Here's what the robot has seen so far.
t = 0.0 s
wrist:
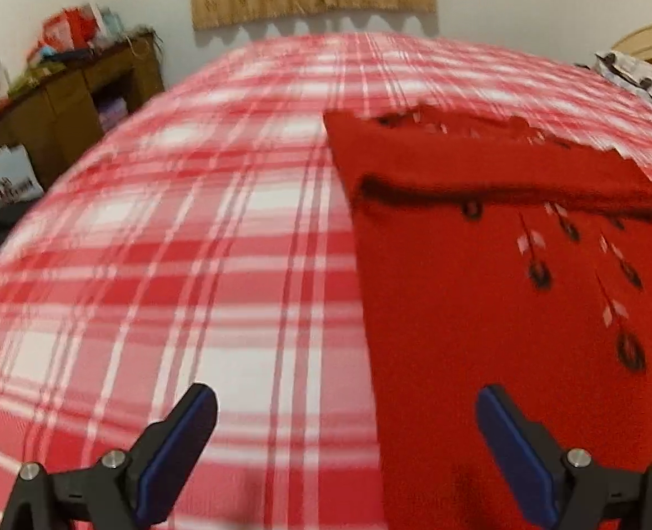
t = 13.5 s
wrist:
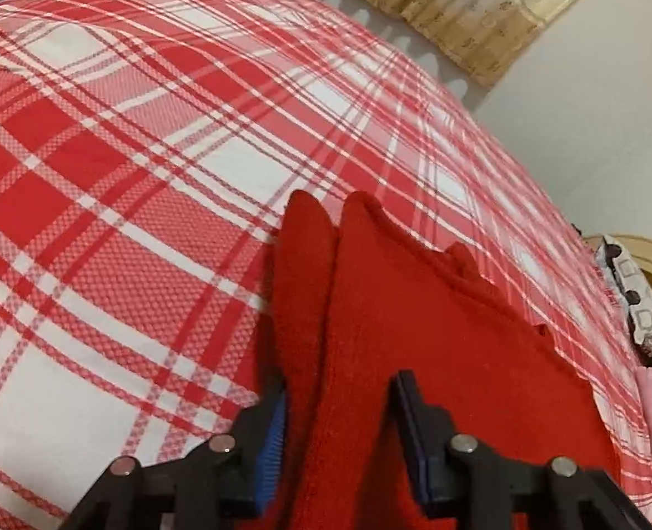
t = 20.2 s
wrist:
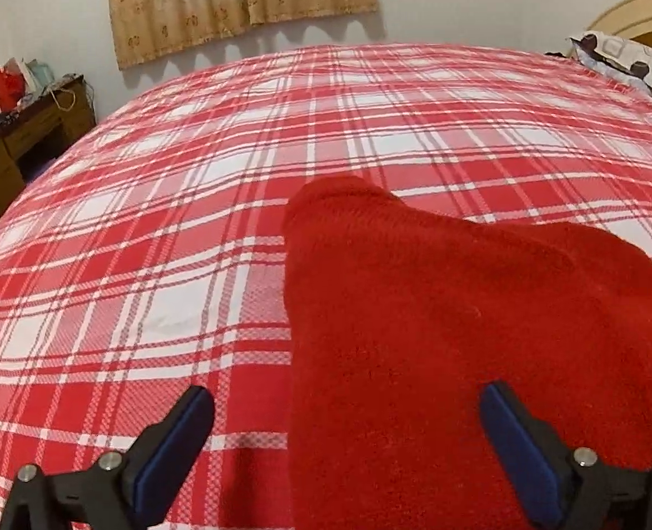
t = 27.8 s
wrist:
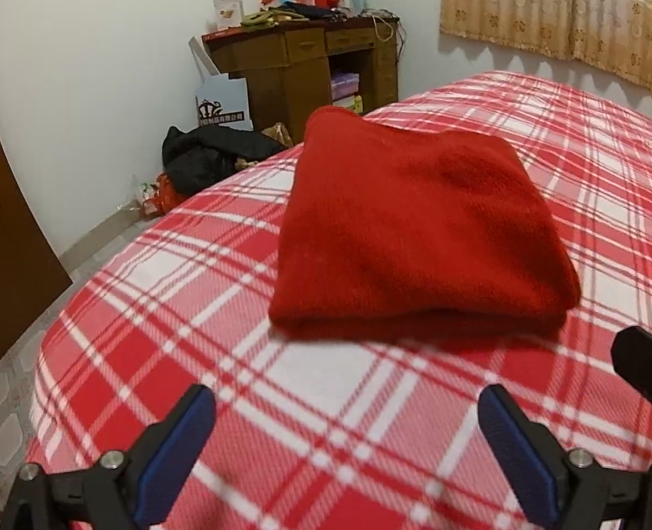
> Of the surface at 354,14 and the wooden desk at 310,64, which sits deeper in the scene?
The surface at 354,14.
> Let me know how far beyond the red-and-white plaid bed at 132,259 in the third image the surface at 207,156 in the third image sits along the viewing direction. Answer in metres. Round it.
Something like 0.11 m.
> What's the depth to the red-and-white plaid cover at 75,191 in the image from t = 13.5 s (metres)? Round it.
Roughly 0.11 m.
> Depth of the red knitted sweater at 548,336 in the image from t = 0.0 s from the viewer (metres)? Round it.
0.16 m.
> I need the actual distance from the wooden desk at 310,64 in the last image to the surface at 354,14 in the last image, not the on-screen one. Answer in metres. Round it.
I get 0.67 m.
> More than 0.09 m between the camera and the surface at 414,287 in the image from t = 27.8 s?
Yes.
